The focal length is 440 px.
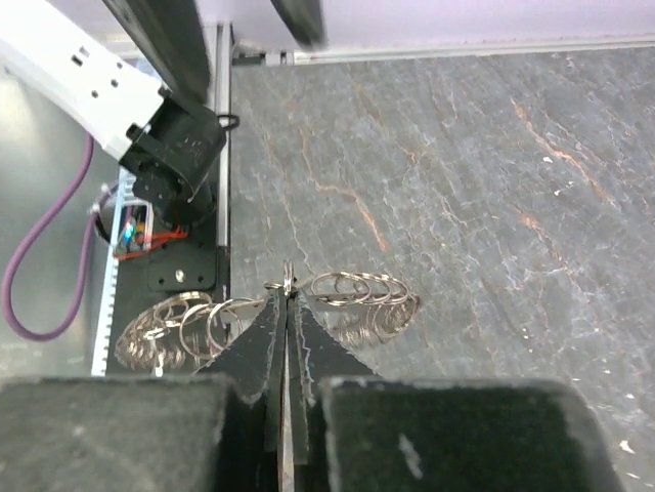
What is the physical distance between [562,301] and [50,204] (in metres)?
0.56

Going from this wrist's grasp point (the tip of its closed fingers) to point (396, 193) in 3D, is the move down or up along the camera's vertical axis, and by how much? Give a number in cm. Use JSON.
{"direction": "up", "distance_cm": 7.8}

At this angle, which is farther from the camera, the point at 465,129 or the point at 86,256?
the point at 465,129

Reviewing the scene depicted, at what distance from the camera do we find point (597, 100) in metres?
0.60

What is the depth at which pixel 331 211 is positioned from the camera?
49.9 centimetres

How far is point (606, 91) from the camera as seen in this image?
60.9cm

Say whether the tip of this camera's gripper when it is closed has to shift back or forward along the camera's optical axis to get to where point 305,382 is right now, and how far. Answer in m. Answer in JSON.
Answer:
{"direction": "back", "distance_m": 0.075}

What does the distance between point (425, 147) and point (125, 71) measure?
34.8cm

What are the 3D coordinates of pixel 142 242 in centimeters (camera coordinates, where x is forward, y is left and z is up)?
(45.6, 19.7, 0.4)

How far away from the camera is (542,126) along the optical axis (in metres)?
0.57

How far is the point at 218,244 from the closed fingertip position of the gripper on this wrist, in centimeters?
33.4

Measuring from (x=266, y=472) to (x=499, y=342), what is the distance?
42.6 cm

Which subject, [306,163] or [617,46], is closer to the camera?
[306,163]

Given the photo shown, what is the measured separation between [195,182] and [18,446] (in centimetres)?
36.4

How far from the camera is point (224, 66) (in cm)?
59.2

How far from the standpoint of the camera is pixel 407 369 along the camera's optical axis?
42.5 centimetres

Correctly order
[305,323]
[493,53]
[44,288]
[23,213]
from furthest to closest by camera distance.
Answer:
1. [493,53]
2. [23,213]
3. [44,288]
4. [305,323]

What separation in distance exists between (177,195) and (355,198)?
207mm

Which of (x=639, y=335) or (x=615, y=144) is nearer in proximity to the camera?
(x=639, y=335)

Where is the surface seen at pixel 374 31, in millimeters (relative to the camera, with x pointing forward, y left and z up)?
(654, -67, 314)

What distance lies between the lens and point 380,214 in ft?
1.64

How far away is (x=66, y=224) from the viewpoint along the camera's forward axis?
0.47 m

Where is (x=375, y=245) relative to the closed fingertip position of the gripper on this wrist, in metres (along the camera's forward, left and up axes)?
(0.334, -0.064, 0.018)

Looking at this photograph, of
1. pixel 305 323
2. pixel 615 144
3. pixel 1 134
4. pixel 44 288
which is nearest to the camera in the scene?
pixel 305 323

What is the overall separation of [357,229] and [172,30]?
0.40 metres

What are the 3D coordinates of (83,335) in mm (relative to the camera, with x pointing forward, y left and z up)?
(414, 240, -88)

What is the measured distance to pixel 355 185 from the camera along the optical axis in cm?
51.7
